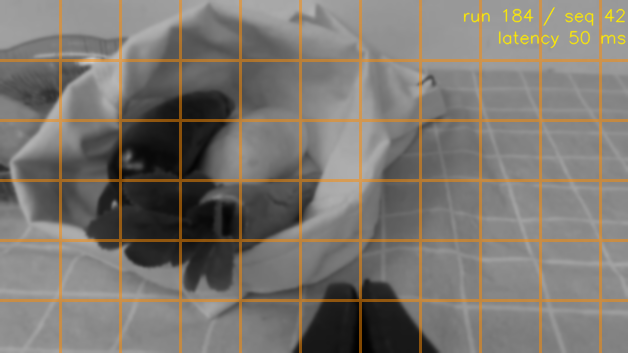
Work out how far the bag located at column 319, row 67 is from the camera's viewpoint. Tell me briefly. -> Depth: 37.3 centimeters.
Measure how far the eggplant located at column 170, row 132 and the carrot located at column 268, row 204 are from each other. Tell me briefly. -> Somewhere around 7.1 centimeters.
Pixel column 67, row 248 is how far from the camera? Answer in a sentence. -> The camera is 36.7 centimeters from pixel column 67, row 248.
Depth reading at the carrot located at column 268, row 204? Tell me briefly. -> Roughly 30.3 centimeters from the viewpoint.
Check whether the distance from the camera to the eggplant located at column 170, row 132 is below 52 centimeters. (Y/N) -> Y
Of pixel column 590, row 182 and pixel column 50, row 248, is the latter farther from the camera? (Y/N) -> N
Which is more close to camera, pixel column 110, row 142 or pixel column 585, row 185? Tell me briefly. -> Going with pixel column 110, row 142.
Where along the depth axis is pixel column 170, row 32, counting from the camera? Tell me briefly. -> Maybe 33.0 centimeters.
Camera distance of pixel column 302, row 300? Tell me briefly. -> 33.9 centimeters.
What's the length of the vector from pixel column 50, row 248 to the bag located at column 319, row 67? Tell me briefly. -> Straight line: 21.8 centimeters.
